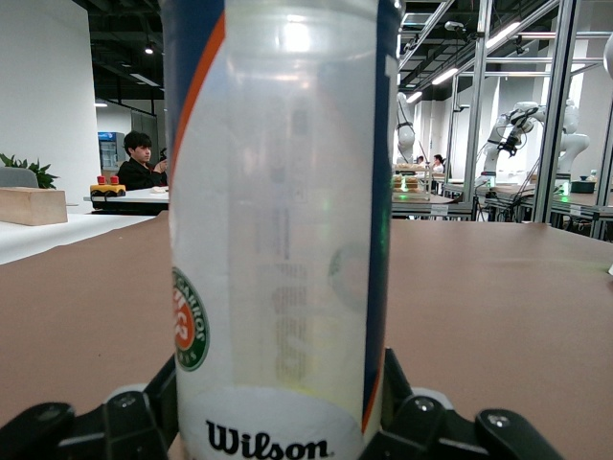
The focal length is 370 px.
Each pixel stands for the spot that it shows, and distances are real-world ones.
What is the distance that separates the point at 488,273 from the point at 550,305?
0.449 feet

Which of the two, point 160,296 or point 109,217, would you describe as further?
point 109,217

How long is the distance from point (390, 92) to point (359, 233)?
4.0 centimetres

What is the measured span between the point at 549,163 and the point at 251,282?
1.285 meters

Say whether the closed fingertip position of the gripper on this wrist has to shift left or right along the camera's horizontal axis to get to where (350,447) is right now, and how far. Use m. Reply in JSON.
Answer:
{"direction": "right", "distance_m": 0.023}

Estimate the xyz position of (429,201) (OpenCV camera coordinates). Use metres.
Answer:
(0.595, -0.161, 1.839)

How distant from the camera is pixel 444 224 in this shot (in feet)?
3.520

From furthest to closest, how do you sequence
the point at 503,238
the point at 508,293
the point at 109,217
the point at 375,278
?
the point at 109,217, the point at 503,238, the point at 508,293, the point at 375,278

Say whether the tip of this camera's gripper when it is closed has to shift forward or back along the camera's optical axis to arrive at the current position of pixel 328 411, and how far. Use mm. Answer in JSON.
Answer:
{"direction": "back", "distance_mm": 58}

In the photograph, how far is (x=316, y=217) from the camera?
9.7 cm

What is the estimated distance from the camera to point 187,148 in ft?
0.320

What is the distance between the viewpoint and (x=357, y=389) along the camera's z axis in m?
0.110

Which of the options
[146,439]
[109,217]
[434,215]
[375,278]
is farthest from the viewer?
[434,215]

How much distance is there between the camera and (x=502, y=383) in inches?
11.48

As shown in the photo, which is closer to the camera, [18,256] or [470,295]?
[470,295]

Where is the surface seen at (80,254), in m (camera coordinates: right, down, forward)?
(-0.412, 0.037, 0.665)

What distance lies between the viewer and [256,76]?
0.292 feet

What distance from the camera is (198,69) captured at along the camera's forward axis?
92 millimetres

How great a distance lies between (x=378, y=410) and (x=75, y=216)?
4.350 ft

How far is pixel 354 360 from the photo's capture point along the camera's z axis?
0.108 meters

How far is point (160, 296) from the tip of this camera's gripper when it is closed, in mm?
348

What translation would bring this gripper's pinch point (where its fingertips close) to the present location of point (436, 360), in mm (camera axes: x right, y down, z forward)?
(122, 49, 160)

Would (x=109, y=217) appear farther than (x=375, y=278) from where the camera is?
Yes

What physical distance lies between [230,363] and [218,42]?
0.273 feet

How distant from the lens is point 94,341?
34.6 cm

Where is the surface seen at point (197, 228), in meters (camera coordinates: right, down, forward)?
(-0.030, -0.001, 0.100)

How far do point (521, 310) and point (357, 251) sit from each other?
0.429 meters
